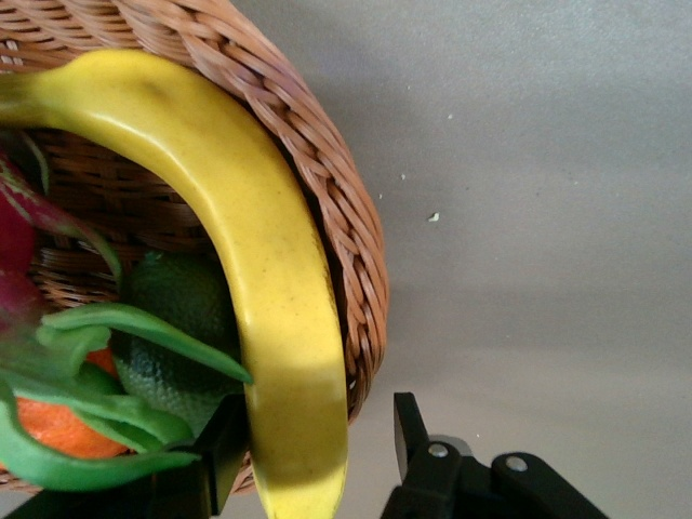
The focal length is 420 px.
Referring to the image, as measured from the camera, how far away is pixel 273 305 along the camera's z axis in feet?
0.429

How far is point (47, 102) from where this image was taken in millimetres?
126

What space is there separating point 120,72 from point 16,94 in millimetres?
40

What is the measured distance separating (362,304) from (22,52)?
154mm

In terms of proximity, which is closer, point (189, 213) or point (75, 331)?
point (75, 331)

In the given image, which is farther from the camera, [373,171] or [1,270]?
[373,171]

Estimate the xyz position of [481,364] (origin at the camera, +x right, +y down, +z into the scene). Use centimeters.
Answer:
(7.6, 5.9, 23.8)

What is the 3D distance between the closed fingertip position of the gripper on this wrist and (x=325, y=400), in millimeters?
28

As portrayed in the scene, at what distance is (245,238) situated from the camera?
0.416 feet

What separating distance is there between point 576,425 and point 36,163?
31.2 centimetres

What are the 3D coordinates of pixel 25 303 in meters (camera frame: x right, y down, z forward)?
(-0.109, 0.014, 0.140)

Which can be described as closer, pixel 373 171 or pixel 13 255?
pixel 13 255

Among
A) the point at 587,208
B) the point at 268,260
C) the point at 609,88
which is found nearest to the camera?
the point at 268,260

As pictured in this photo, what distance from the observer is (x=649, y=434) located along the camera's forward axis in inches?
9.95

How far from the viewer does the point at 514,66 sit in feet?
0.564

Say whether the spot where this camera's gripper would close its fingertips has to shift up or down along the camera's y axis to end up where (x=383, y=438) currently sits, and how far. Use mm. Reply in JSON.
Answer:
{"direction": "down", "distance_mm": 55}

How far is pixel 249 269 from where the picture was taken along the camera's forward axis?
128mm

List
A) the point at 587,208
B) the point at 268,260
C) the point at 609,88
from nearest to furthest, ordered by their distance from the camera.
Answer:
the point at 268,260, the point at 609,88, the point at 587,208

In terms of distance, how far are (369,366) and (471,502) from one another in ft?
0.187

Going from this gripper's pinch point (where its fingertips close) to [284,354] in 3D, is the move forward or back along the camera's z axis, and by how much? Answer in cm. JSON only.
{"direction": "back", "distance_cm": 3.0}

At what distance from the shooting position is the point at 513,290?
21.7 cm

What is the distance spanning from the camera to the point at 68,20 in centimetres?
13.4

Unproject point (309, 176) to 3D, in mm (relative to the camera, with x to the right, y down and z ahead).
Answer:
(-11, -25, 123)

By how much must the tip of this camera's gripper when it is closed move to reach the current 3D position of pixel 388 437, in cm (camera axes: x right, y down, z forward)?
(3.6, 5.4, 10.4)

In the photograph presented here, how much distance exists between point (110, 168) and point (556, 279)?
0.708 feet

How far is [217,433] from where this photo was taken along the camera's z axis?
12.9 centimetres

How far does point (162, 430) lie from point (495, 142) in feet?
0.583
